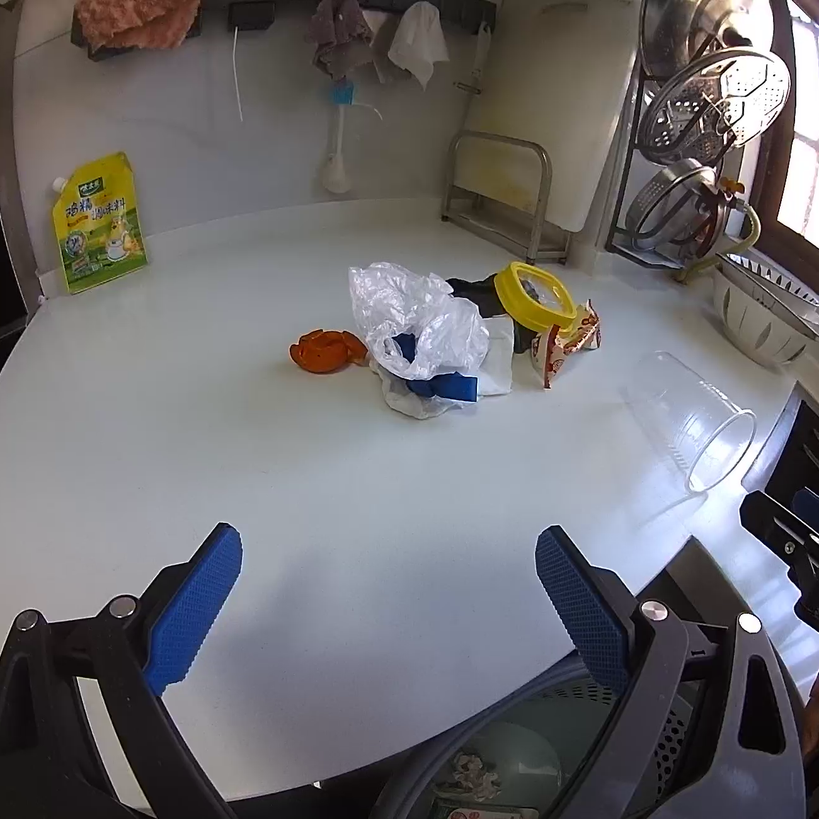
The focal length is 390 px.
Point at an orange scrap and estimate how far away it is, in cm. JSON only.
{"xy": [320, 351], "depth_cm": 25.1}
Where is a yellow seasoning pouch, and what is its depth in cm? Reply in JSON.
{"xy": [97, 225], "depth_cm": 35.5}
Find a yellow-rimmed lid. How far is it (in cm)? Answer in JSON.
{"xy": [520, 291], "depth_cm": 27.3}
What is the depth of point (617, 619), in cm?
6.5
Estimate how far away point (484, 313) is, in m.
0.293
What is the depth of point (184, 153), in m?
0.370
